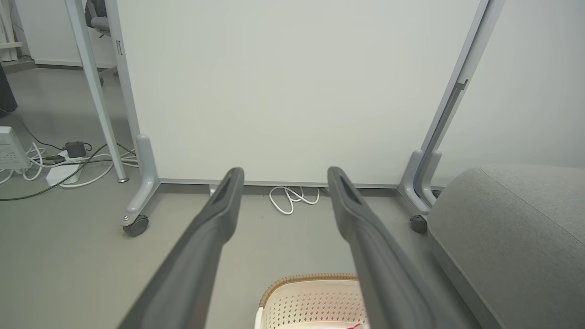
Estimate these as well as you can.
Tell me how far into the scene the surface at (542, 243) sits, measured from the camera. 0.369 m
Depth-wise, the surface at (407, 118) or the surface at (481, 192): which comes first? the surface at (481, 192)
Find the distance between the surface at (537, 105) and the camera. 0.769 m
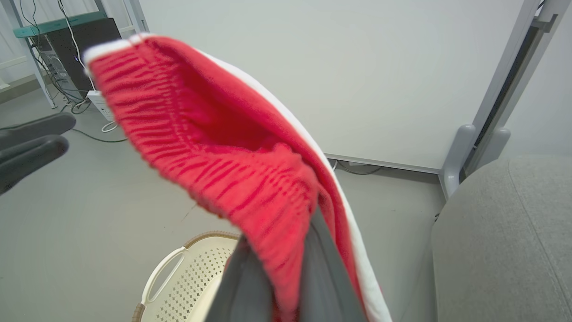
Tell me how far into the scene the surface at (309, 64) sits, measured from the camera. 0.621 m
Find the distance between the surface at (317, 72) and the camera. 0.629 m
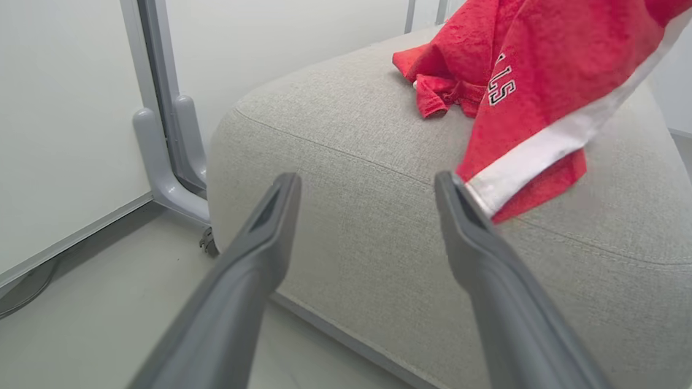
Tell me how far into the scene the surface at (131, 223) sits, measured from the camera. 0.753 m
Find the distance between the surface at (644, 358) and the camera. 0.256 m
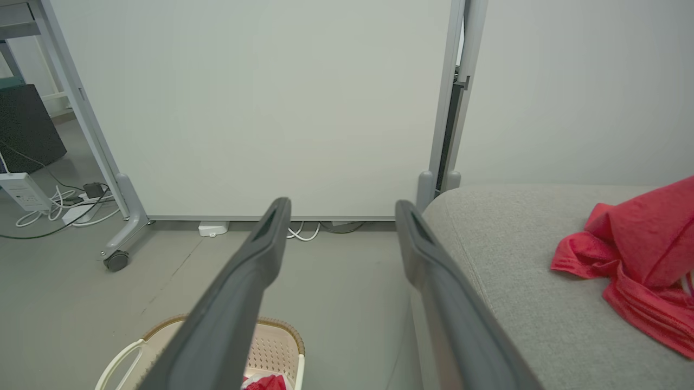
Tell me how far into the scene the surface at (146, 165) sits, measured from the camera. 0.804 m
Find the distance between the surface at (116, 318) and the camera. 0.647 m
